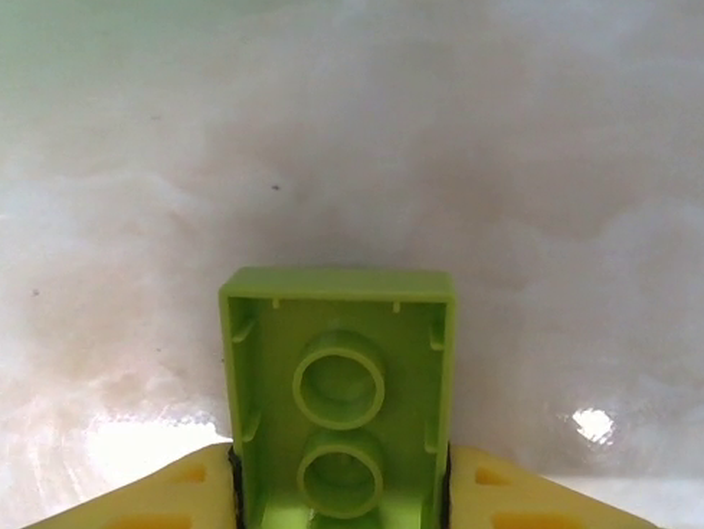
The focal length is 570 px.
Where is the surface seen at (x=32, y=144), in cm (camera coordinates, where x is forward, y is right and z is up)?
(9.1, -5.2, 2.0)

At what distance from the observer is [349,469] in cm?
9.0

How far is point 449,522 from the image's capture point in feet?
0.226

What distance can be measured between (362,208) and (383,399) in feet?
0.098

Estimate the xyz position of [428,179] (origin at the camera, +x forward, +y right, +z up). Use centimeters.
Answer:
(8.8, 1.2, 1.3)

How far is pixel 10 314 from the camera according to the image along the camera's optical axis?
100mm

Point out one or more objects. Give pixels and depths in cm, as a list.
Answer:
- lime brick [340,405]: 8.6 cm
- table [570,175]: 8.6 cm

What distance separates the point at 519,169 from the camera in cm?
8.6

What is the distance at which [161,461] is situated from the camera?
0.105 meters

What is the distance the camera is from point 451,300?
75 millimetres

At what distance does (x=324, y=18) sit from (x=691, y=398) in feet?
0.277

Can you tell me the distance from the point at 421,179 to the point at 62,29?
2.36 inches

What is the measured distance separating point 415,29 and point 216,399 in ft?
0.229

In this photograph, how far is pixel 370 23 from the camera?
3.25 inches

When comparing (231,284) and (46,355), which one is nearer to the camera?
(231,284)

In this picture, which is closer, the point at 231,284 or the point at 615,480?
the point at 231,284

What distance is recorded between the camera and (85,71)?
87 millimetres
